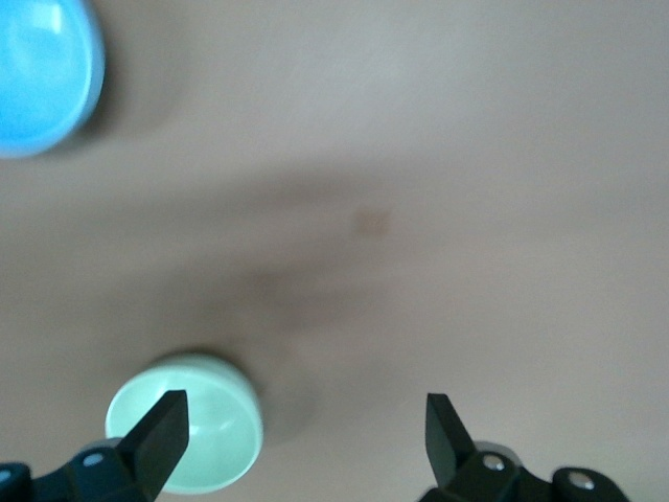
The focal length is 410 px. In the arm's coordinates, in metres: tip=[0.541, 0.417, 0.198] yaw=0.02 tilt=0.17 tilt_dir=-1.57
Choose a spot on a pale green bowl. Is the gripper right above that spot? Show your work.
Pale green bowl: pixel (224, 407)
Going straight down, the gripper lands at: (322, 255)
Offset right in the image ≈ -0.096 m
Offset up in the image ≈ -0.141 m
Image right, in the arm's axes = (cos(yaw), sin(yaw)) = (cos(0.02), sin(0.02)) = (1.000, 0.020)
Image up, in the arm's axes = (-sin(yaw), cos(yaw)) = (-0.020, 1.000)
Move = offset right × image right + offset up × image up = -0.096 × (1.000, 0.020) + (-0.141) × (-0.020, 1.000) = (-0.093, -0.143) m
New position = tip + move = (0.541, 0.417) + (-0.093, -0.143) = (0.448, 0.274) m
Distance to move = √((-0.093)² + (-0.143)²) = 0.171 m
Lined up (within 0.02 m)? 0.171 ≥ 0.02, so no
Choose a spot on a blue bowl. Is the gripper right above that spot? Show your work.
Blue bowl: pixel (52, 47)
Going straight down, the gripper lands at: (322, 255)
Offset right in the image ≈ -0.194 m
Offset up in the image ≈ 0.167 m
Image right, in the arm's axes = (cos(yaw), sin(yaw)) = (cos(0.02), sin(0.02)) = (1.000, 0.020)
Image up, in the arm's axes = (-sin(yaw), cos(yaw)) = (-0.020, 1.000)
Move = offset right × image right + offset up × image up = -0.194 × (1.000, 0.020) + 0.167 × (-0.020, 1.000) = (-0.197, 0.163) m
New position = tip + move = (0.541, 0.417) + (-0.197, 0.163) = (0.344, 0.580) m
Distance to move = √((-0.197)² + 0.163²) = 0.256 m
Lined up (within 0.02 m)? 0.256 ≥ 0.02, so no
